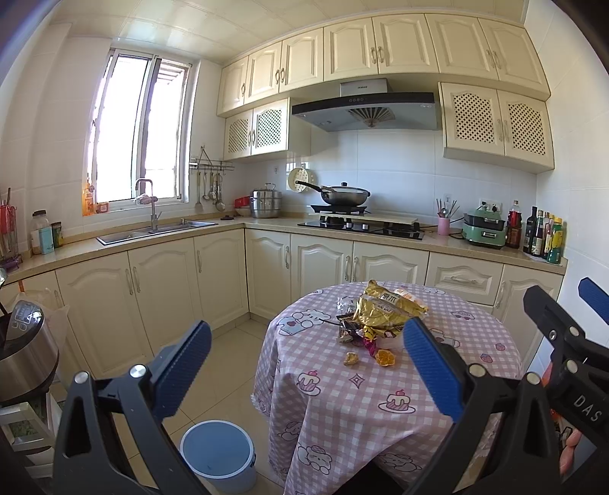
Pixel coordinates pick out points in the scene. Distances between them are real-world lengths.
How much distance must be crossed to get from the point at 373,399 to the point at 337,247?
1033 mm

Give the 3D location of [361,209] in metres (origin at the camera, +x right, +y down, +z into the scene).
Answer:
(0.364, -0.298, 1.531)

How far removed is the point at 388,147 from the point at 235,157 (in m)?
1.307

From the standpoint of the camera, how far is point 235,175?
2.137 metres

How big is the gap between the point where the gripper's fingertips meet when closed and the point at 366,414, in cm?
24.2

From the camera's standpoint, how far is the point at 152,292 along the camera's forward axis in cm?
107.3

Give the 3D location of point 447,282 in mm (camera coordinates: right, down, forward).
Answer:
(689, 139, 1001)

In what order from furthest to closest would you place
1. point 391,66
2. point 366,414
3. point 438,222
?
1. point 438,222
2. point 391,66
3. point 366,414

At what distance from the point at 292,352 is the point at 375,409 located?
0.616 ft

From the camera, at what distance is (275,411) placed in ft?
1.339

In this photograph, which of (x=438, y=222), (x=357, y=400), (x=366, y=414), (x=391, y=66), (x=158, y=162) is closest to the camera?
(x=366, y=414)

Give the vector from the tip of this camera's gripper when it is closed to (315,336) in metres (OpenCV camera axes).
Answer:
(0.018, 0.133, 0.330)

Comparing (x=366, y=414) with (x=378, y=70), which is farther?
(x=378, y=70)

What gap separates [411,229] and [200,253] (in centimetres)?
129.8

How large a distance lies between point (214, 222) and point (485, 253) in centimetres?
169.0

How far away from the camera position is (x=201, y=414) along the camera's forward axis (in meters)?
0.867

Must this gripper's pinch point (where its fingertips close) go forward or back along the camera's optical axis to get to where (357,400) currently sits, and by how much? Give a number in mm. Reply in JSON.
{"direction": "forward", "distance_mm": 158}

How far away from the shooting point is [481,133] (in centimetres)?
92.9

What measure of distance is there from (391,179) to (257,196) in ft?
3.531

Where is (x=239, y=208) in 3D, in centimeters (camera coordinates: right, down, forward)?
(-63.1, -43.4, 211.7)

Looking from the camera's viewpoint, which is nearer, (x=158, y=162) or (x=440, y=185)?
(x=440, y=185)

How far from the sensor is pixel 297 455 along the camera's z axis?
0.307 metres

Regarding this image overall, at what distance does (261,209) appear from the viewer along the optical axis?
1904 mm

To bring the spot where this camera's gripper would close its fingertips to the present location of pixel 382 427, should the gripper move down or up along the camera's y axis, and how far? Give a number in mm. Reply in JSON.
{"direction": "down", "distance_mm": 198}

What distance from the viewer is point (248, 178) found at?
2.258 meters

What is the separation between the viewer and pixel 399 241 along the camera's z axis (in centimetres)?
109.4
